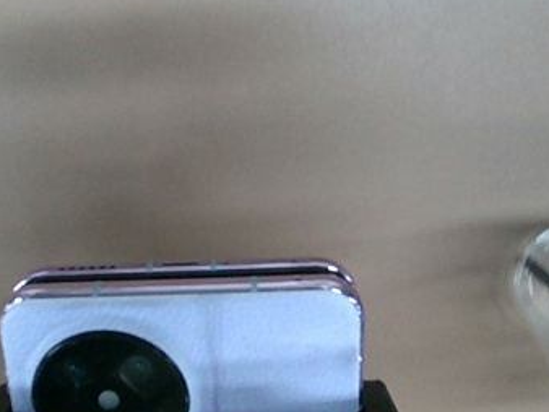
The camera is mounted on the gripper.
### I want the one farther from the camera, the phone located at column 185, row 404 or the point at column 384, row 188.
The point at column 384, row 188.

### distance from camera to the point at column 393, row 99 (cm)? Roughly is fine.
29 cm.

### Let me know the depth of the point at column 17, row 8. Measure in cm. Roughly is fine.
28 cm.

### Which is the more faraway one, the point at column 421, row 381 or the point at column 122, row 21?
The point at column 421, row 381.

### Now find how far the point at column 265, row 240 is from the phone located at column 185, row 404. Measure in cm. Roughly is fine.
19 cm.

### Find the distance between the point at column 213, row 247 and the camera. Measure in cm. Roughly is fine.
31 cm.

